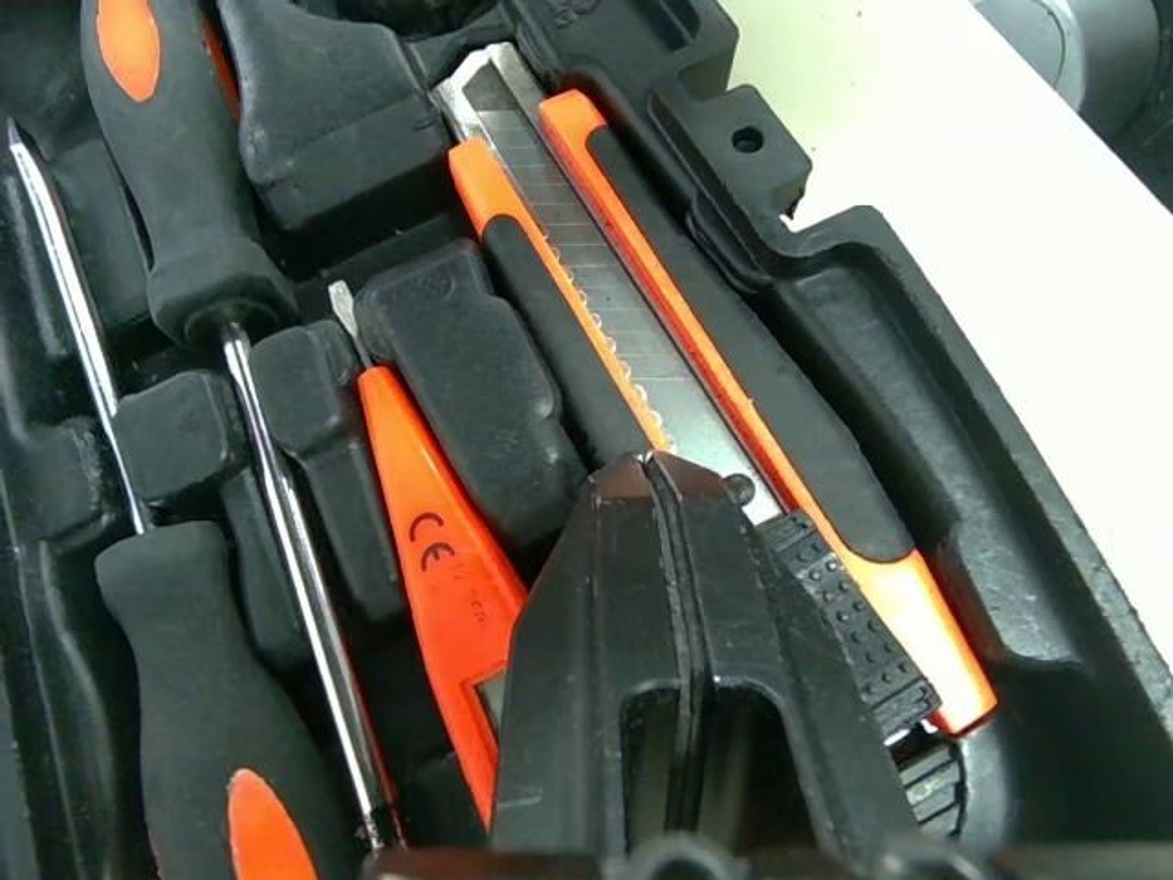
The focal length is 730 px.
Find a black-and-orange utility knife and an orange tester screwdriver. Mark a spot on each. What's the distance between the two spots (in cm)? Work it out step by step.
Black-and-orange utility knife: at (633, 358), depth ≈ 11.3 cm
Orange tester screwdriver: at (431, 539), depth ≈ 10.4 cm
Difference across the image ≈ 4.0 cm
Depth difference = 11.3 - 10.4 = 0.9 cm
Total distance = √(difference across the image² + depth difference²) = √(4.0² + 0.9²) = 4.1 cm
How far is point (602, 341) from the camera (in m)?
0.113
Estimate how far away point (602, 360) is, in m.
0.111
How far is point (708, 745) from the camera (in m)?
0.061
